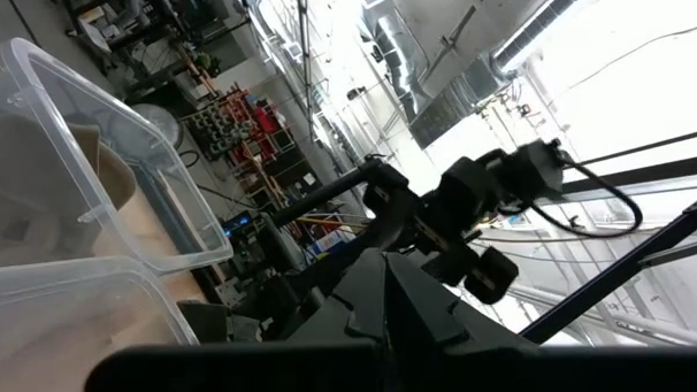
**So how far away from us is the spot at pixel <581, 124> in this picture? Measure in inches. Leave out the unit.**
108.2

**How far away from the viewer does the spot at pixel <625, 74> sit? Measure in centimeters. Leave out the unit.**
230.2

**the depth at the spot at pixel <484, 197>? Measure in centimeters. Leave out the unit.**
37.4

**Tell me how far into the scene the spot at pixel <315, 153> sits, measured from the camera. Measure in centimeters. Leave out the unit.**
523.4

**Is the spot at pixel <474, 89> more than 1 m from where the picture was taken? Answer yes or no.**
Yes

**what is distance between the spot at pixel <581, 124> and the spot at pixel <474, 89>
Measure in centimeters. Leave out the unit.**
84.6

